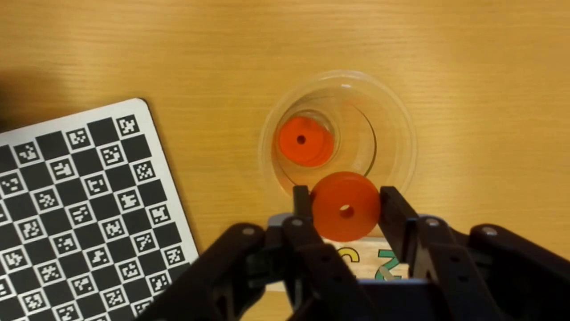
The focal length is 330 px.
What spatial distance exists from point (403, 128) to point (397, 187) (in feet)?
0.18

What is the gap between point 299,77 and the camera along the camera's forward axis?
0.944ft

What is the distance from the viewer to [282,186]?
0.988 ft

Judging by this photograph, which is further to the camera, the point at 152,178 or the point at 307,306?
the point at 152,178

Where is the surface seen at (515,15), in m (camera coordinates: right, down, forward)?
(0.209, -0.134, 0.298)

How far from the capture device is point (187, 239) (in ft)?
0.96

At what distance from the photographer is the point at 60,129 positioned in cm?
26.4

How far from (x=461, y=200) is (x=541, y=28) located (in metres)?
0.17

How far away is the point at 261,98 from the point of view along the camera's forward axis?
287 millimetres

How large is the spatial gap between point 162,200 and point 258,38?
0.534ft

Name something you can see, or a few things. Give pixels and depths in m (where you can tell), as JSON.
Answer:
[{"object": "transparent cup", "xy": [356, 133]}, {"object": "orange circle", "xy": [346, 192], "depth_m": 0.155}]

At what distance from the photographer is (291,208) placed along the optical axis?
0.31 meters

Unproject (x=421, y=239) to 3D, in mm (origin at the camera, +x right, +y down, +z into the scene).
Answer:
(48, 27, 115)

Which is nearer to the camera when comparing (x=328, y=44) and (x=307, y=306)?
(x=307, y=306)

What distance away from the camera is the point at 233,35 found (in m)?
0.28

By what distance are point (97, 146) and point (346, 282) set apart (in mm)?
255

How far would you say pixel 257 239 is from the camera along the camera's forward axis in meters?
0.11

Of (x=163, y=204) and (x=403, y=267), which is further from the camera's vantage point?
(x=403, y=267)
